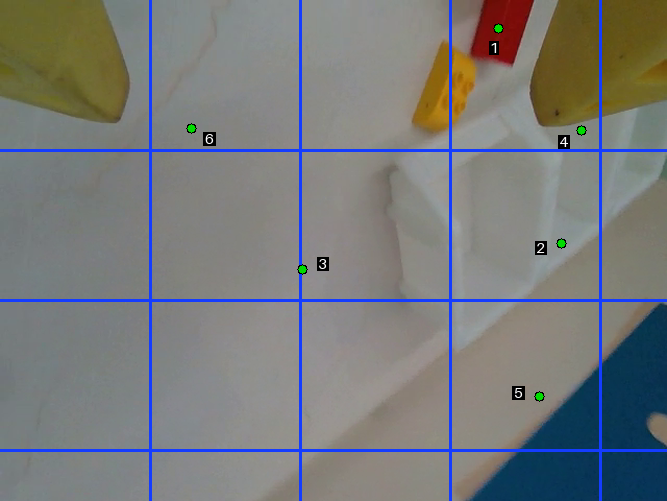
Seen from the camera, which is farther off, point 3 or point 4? Point 4.
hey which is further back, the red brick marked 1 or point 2 Point 2.
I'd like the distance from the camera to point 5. 47.3 centimetres.
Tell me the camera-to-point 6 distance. 22.9 centimetres.
